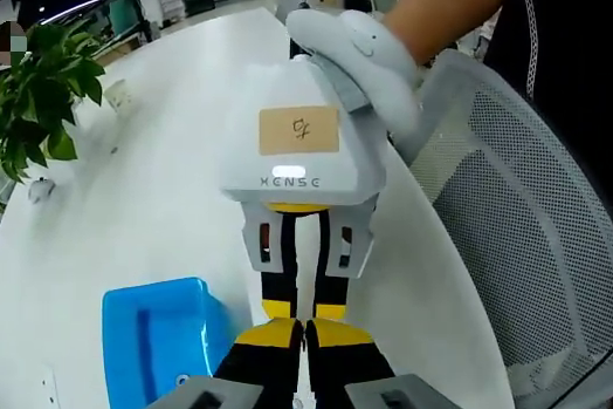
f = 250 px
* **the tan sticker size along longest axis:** 1 inch.
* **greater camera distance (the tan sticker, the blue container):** The blue container.
